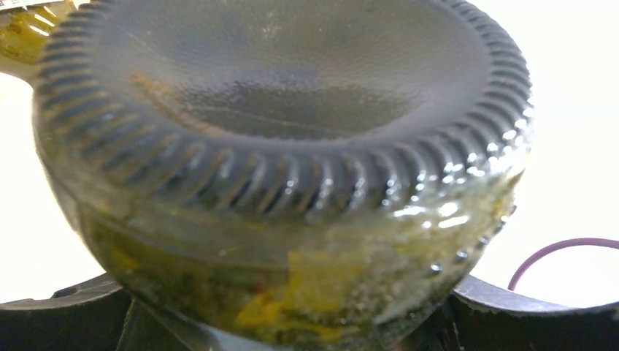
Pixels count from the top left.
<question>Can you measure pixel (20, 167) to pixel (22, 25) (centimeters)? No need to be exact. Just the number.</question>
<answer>14</answer>
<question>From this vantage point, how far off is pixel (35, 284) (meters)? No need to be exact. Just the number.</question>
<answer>0.29</answer>
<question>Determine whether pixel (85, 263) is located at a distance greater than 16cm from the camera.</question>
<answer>Yes</answer>
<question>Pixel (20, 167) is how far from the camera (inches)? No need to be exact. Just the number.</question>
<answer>11</answer>
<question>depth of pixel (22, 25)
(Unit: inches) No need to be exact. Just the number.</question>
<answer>8</answer>
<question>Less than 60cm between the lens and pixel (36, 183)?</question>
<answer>Yes</answer>
